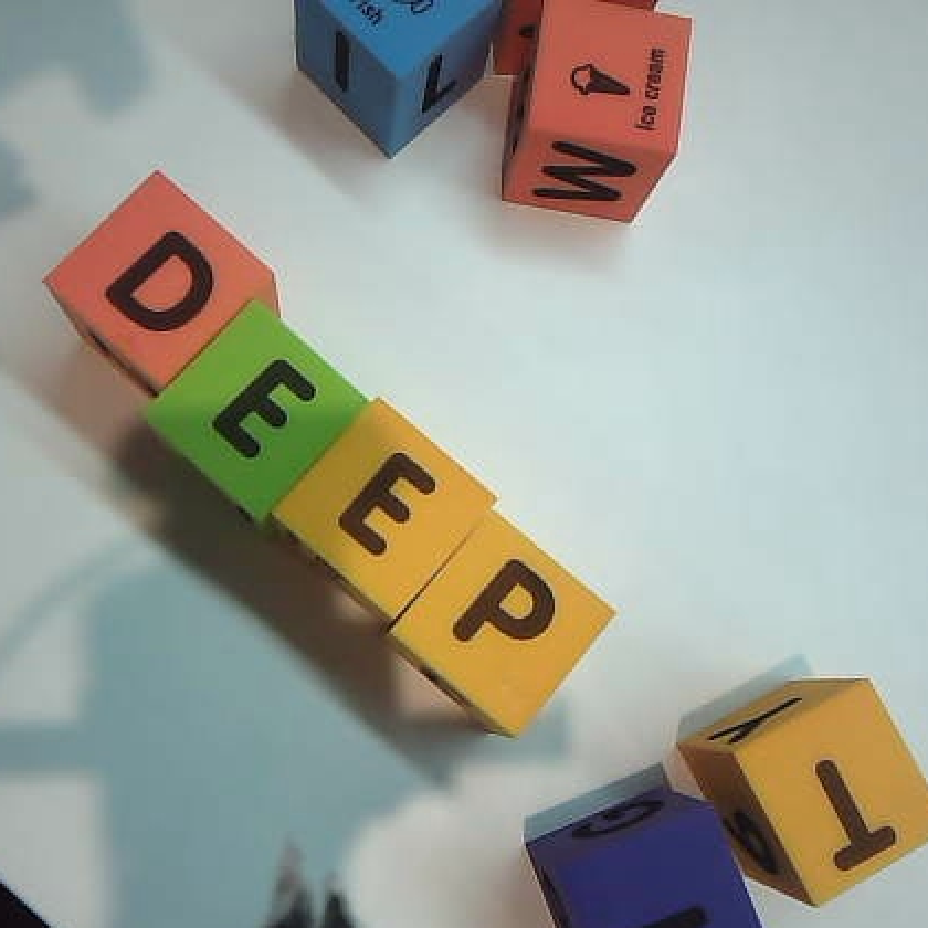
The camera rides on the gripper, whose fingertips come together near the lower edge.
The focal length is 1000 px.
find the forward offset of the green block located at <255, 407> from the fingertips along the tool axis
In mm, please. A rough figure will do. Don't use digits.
Two hundred eighteen millimetres
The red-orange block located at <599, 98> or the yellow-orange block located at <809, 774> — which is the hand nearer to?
The yellow-orange block
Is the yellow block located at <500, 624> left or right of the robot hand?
Right
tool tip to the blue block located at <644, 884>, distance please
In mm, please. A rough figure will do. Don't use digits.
Two hundred twenty-five millimetres
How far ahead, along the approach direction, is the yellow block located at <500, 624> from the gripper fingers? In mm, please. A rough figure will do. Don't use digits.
One hundred eighty-two millimetres
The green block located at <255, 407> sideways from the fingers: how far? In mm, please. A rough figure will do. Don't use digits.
Forty-three millimetres left
